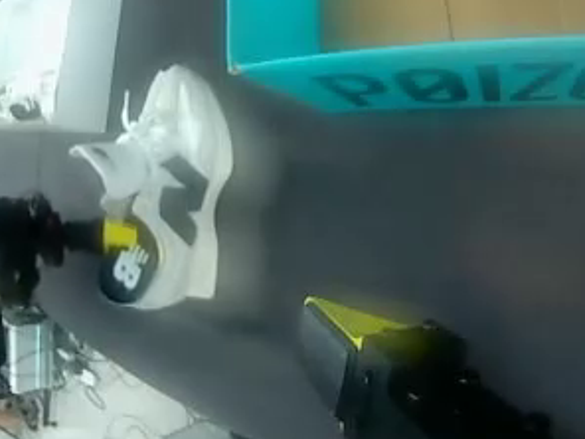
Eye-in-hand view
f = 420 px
Question: Estimate how far from the lens the spot at pixel (238, 331) is. Report lengths in cm.
Answer: 47.7 cm

Question: What's the depth of the shoe at (182, 167) in this frame? Report lengths in cm.
Answer: 44.2 cm

Question: Is the shoebox at (485, 78) nearer to the point the photo was taken from than the spot at pixel (236, 123)?
Answer: yes

Question: Hey, which is nearer the camera, the spot at pixel (20, 242) or the spot at pixel (91, 273)?
Answer: the spot at pixel (20, 242)

Question: What's the depth to the spot at pixel (172, 105)? Report lengths in cm.
Answer: 44.4 cm

Question: How far is the shoebox at (485, 78) to the shoe at (182, 167)? Report lengths in cm.
Answer: 32.1 cm

Question: Is the spot at pixel (22, 414) further back in the scene than the spot at pixel (202, 244)?
Answer: yes

